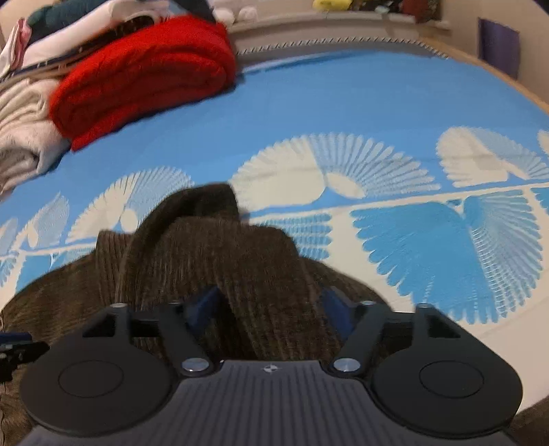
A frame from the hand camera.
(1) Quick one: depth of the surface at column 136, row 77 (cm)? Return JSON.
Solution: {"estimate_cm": 49.3}
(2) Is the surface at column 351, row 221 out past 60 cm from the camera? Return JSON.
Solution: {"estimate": false}
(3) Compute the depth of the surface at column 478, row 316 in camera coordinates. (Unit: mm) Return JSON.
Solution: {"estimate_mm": 166}
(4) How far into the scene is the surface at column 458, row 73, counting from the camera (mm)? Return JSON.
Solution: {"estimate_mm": 495}
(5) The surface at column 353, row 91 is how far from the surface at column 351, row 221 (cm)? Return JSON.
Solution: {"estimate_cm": 36.3}
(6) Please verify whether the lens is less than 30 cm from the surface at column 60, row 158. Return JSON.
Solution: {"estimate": false}
